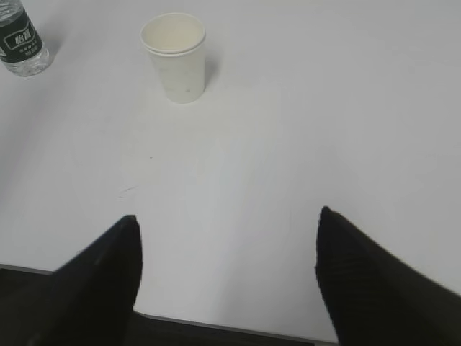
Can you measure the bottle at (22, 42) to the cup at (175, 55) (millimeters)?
about 227mm
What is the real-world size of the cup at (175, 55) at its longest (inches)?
about 4.1in
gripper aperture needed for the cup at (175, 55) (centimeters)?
about 6.2cm
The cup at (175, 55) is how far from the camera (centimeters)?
about 38.4cm
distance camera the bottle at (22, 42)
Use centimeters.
about 46.1cm
